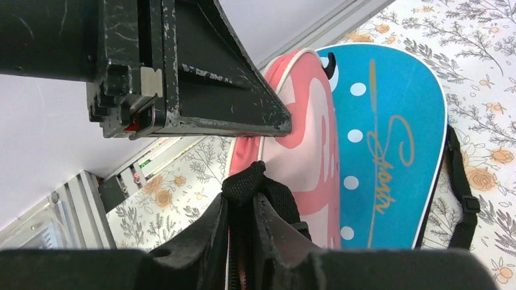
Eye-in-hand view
Q1. Which lies at a smaller distance from the gripper's fingertips, the pink cover at (299,156) or the blue cover at (391,137)?
A1. The pink cover

Q2. Answer farther or closer: relative to the camera, which way must the pink cover at (299,156) move to reach the black strap at (462,237)?
A2. Farther

Q3. With the gripper not moving, is it right or left that the black strap at (462,237) must go in the image to align with it?
A3. Left

Q4. For the black strap at (462,237) to reach the pink cover at (299,156), which vertical direction in the image does it need to move?
A4. Up

